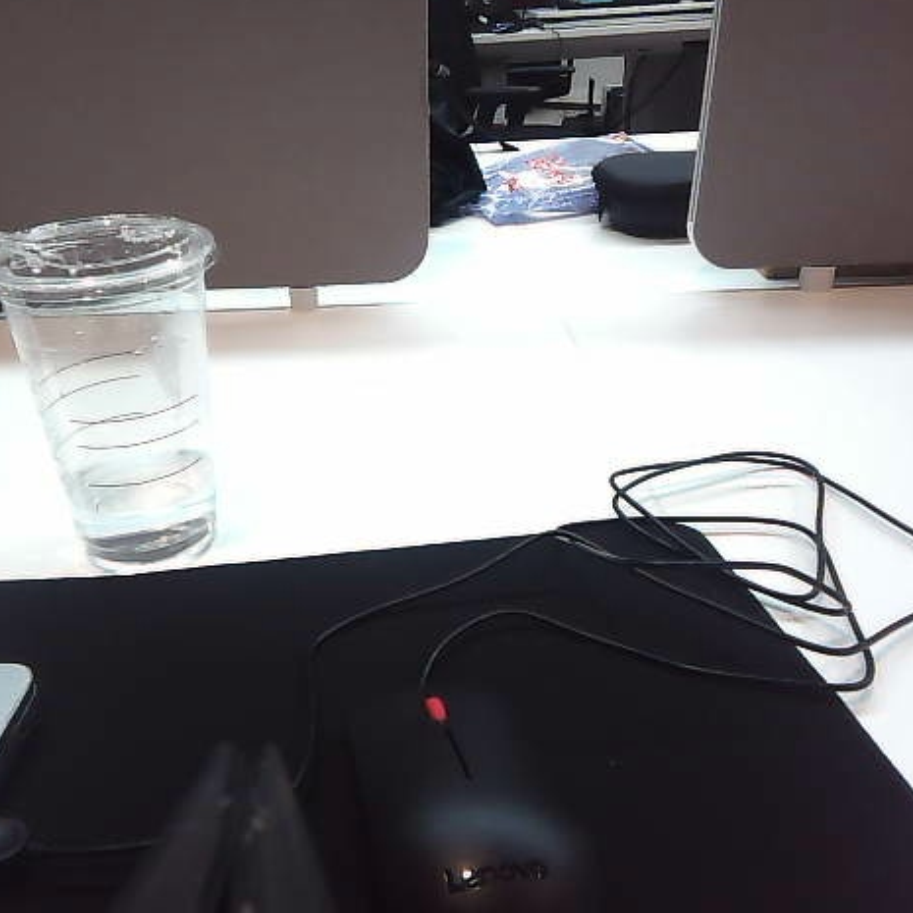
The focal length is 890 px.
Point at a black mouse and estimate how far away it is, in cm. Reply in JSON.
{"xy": [470, 829], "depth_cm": 23.9}
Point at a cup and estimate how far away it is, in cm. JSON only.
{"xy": [103, 293], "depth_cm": 33.9}
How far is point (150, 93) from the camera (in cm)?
63.8
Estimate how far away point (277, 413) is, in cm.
55.2
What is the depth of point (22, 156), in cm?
66.5
